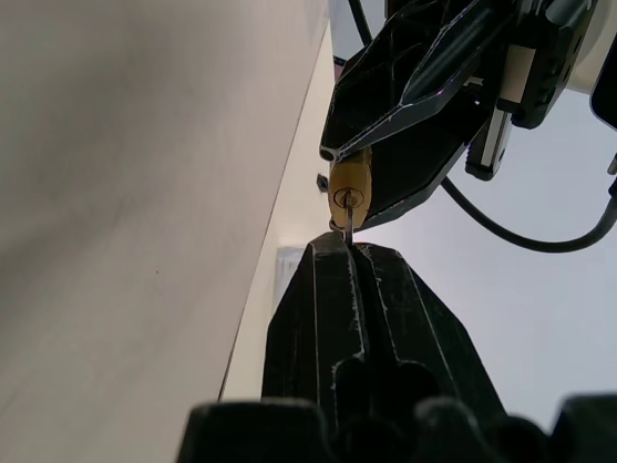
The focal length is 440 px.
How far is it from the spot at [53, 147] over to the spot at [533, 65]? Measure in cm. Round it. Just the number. 15
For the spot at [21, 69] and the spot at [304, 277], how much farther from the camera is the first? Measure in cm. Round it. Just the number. 5
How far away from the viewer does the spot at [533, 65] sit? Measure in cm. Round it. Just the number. 12
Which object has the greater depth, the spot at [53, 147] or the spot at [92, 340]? spot at [92, 340]
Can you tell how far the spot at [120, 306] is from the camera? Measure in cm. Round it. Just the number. 18
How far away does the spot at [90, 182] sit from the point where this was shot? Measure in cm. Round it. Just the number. 16
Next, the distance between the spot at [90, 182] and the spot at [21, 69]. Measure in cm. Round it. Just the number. 4
